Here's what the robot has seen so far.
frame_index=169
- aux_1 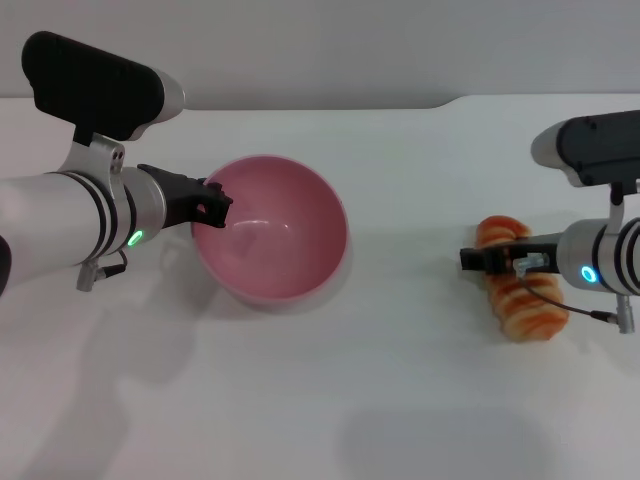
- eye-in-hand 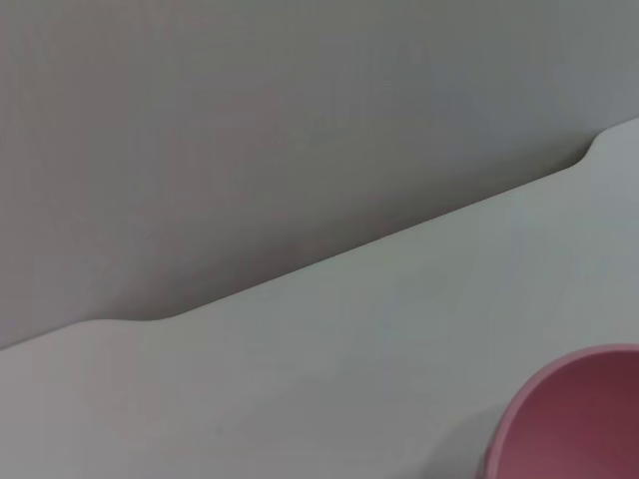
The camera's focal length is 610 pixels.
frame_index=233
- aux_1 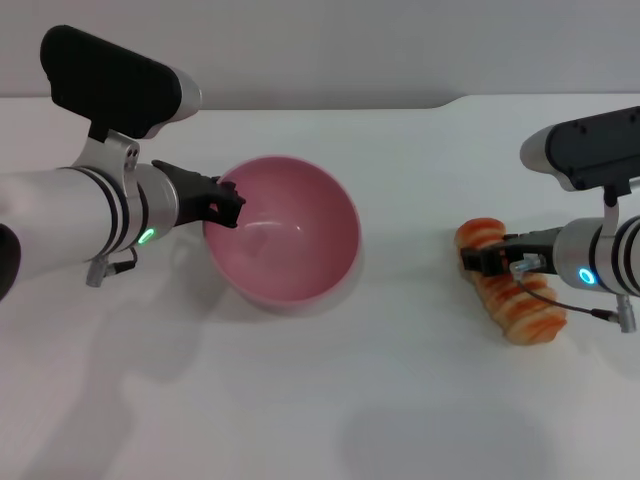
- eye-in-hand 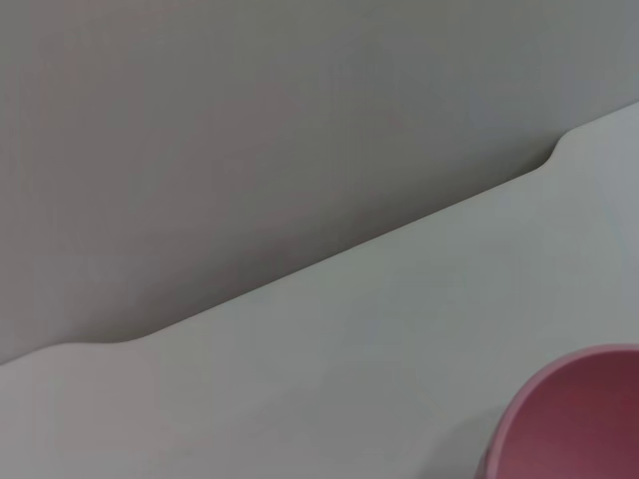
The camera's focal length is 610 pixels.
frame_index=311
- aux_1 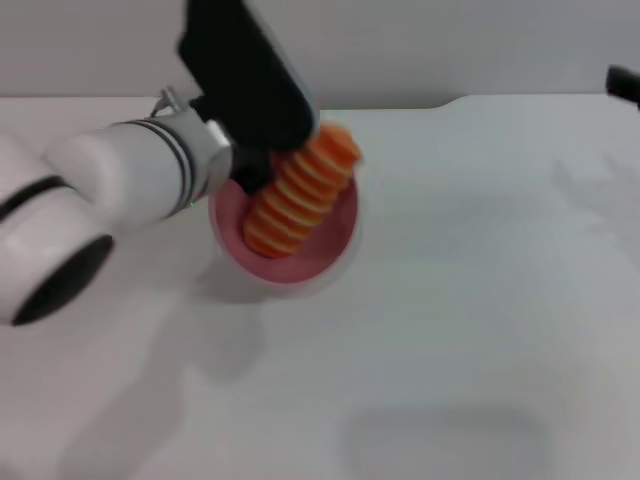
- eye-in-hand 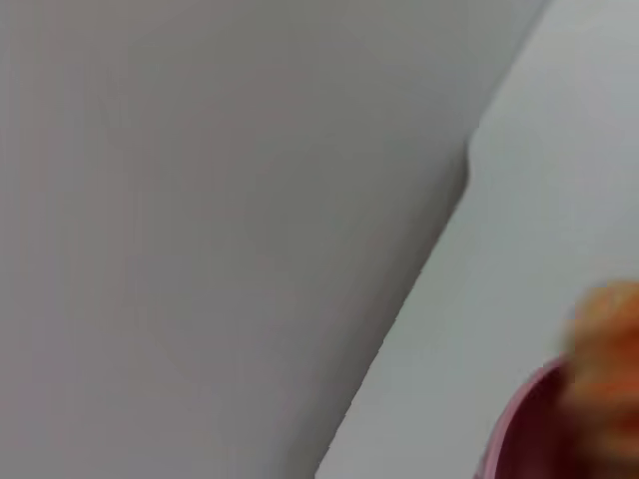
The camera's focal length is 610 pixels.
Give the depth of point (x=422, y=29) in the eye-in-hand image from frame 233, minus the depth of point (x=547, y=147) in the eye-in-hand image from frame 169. -11.1 centimetres
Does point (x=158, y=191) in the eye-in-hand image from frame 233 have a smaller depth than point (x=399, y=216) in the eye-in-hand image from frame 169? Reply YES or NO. YES
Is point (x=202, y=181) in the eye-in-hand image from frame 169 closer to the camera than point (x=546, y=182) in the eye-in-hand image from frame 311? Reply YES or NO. YES
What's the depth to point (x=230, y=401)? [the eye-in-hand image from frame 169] 33.7 centimetres
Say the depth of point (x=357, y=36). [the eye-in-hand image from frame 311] 39.5 centimetres
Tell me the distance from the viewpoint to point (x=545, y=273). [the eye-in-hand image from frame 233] 38.6 centimetres
